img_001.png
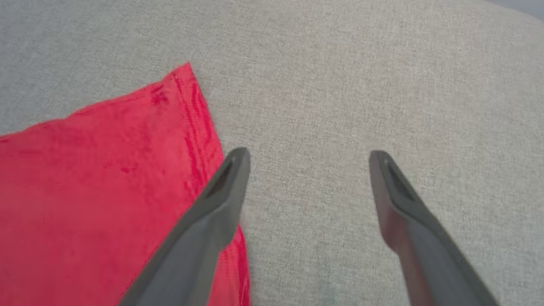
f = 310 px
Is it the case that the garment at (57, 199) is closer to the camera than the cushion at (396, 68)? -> Yes
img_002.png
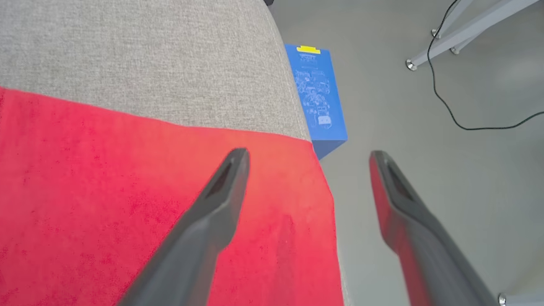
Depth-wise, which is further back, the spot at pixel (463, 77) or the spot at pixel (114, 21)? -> The spot at pixel (463, 77)
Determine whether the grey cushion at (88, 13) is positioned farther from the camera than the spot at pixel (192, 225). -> Yes
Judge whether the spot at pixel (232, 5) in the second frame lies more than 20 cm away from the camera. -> Yes
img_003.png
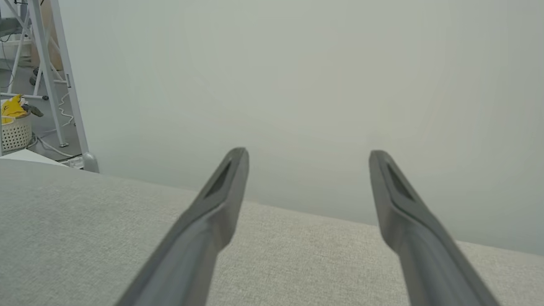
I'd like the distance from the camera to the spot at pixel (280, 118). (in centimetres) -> 61.8 cm
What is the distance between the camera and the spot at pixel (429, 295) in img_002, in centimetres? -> 6.2 cm
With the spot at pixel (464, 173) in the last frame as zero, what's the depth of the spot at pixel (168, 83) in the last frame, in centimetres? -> 14.6 cm
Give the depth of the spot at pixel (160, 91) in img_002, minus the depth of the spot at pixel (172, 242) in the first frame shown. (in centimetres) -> 15.1 cm
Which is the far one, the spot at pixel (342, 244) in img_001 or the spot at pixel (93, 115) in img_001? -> The spot at pixel (93, 115) in img_001
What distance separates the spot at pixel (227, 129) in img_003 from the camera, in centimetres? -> 67.6 cm
